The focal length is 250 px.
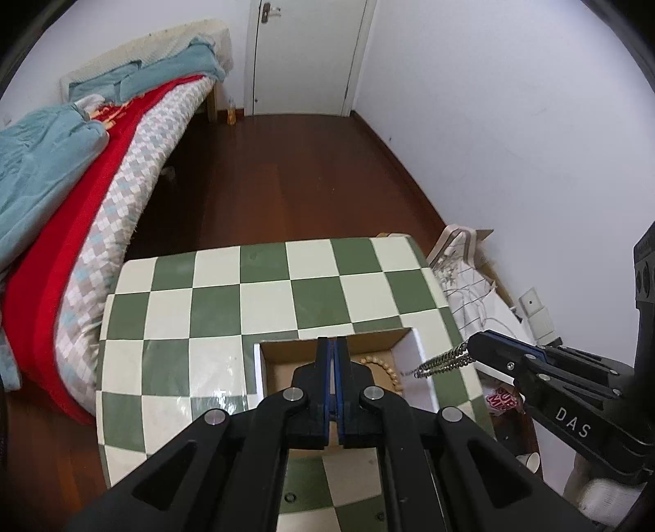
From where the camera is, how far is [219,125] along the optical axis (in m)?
1.601

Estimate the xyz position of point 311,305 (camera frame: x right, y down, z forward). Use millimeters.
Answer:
(-26, 40, 357)

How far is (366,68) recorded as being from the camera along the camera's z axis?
1520 millimetres

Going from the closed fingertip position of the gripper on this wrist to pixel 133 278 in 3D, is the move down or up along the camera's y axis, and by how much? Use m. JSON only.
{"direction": "up", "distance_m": 0.034}

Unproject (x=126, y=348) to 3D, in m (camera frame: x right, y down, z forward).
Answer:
(-0.292, 0.101, 0.264)

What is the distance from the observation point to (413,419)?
0.064 meters

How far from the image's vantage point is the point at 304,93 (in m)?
1.706

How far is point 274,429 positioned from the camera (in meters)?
0.061

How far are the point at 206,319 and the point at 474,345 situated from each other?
1.046ft

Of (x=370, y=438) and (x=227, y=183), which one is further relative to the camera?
(x=227, y=183)

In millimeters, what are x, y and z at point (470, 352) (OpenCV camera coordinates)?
(95, 50, 144)

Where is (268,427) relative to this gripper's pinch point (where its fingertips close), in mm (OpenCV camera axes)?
(-17, 8, -69)

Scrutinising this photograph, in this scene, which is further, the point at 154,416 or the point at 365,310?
the point at 365,310

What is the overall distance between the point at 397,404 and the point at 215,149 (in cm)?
175.2

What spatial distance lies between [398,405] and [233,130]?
2.012m

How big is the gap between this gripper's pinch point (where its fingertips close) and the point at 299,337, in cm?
20.6

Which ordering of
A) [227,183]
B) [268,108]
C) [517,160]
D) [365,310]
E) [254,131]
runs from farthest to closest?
[268,108]
[254,131]
[227,183]
[517,160]
[365,310]

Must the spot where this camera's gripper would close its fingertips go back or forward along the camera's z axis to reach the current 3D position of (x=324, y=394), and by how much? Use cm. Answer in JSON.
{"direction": "back", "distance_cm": 4.8}

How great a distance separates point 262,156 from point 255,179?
265 mm

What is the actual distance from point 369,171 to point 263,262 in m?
1.278

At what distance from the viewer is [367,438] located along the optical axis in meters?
0.066

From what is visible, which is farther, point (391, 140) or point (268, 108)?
point (268, 108)

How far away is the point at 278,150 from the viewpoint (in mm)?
1427

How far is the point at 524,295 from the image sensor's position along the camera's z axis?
708 mm

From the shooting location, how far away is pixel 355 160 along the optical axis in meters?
1.484

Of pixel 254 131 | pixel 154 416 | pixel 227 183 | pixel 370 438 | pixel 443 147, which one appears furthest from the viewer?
pixel 254 131

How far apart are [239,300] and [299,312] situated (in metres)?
0.088
